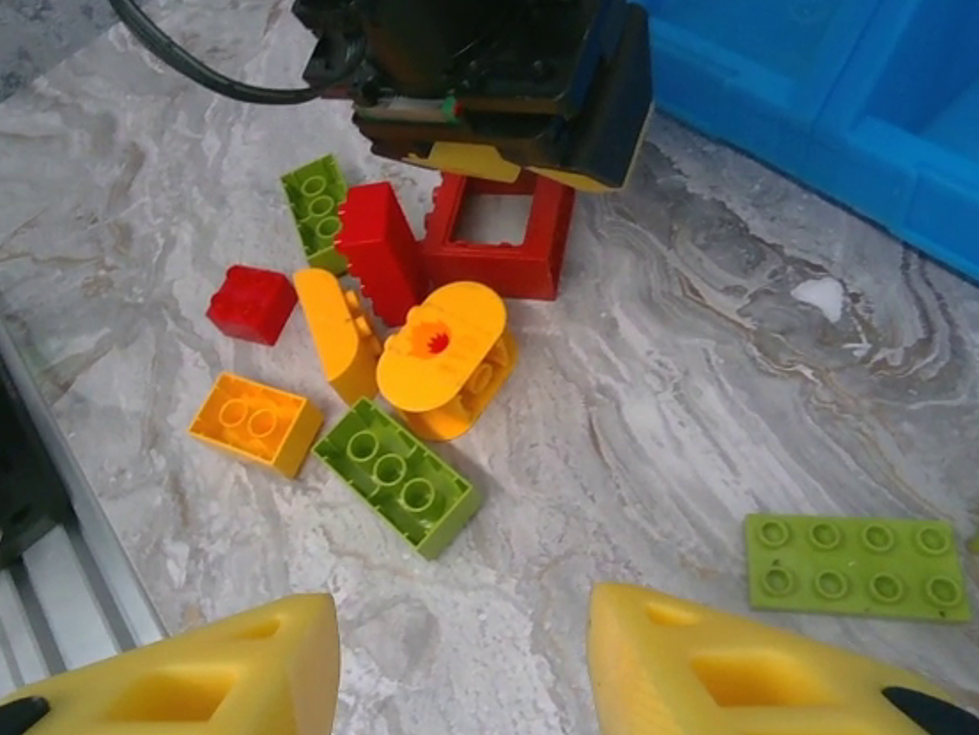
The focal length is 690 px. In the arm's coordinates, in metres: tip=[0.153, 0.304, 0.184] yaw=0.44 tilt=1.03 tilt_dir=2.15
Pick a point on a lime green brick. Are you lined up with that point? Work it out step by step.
Lime green brick: at (316, 188)
Going straight down, the gripper lands at: (578, 724)
Gap right in the image ≈ -0.107 m
Gap up in the image ≈ 0.252 m
Image right, in the arm's axes = (cos(yaw), sin(yaw)) = (cos(0.44), sin(0.44)) = (0.905, 0.426)
Image up, in the arm's axes = (-sin(yaw), cos(yaw)) = (-0.426, 0.905)
Move = gap right × image right + gap up × image up = -0.107 × (0.905, 0.426) + 0.252 × (-0.426, 0.905) = (-0.204, 0.182) m
Target = tip + move = (0.153, 0.304) + (-0.204, 0.182) = (-0.051, 0.486) m
Length of the move = √((-0.204)² + 0.182²) = 0.273 m
Lined up (within 0.02 m)? 0.273 ≥ 0.02, so no
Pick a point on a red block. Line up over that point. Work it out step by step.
Red block: at (252, 305)
Going straight down, the gripper lands at: (578, 724)
Gap right in the image ≈ -0.132 m
Gap up in the image ≈ 0.178 m
Image right, in the arm's axes = (cos(yaw), sin(yaw)) = (cos(0.44), sin(0.44)) = (0.905, 0.426)
Image up, in the arm's axes = (-sin(yaw), cos(yaw)) = (-0.426, 0.905)
Move = gap right × image right + gap up × image up = -0.132 × (0.905, 0.426) + 0.178 × (-0.426, 0.905) = (-0.195, 0.105) m
Target = tip + move = (0.153, 0.304) + (-0.195, 0.105) = (-0.042, 0.409) m
Length of the move = √((-0.195)² + 0.105²) = 0.221 m
Already lined up (within 0.02 m)? 0.221 ≥ 0.02, so no
